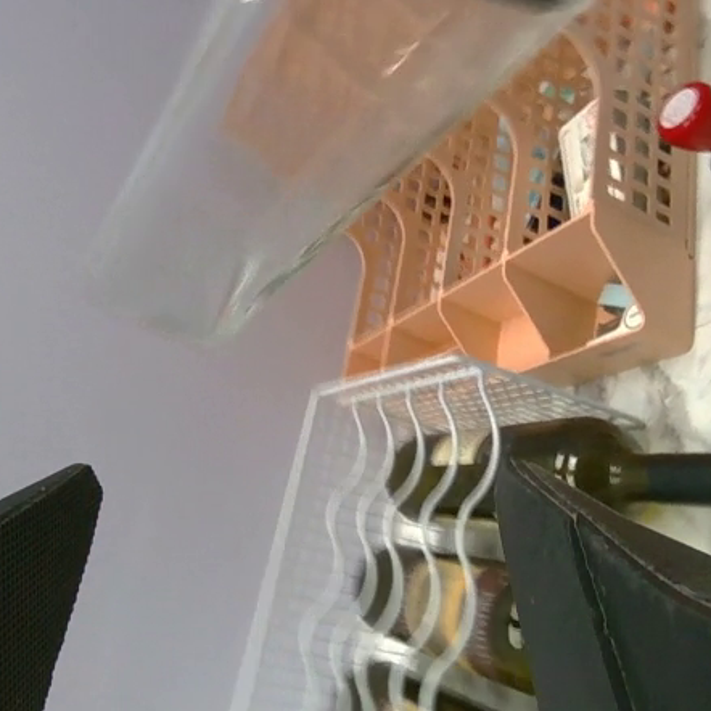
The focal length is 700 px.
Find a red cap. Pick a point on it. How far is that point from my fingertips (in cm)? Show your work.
Where the fingertips would meet: at (295, 479), depth ≈ 14.9 cm
Red cap: at (695, 118), depth ≈ 38.5 cm
Ahead = object depth − fingertip depth = 38.5 − 14.9 = 23.6 cm
Right of the fingertips ≈ 21.1 cm
Down from the fingertips ≈ -17.1 cm
Distance = √(ahead² + right² + down²) = √(23.6² + 21.1² + (-17.1)²) = 36.0 cm
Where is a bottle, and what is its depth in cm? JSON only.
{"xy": [581, 447], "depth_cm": 40.0}
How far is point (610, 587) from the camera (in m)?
0.09
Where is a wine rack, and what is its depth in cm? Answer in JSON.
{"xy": [449, 394], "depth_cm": 44.1}
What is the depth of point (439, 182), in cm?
73.0
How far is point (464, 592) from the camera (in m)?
0.43
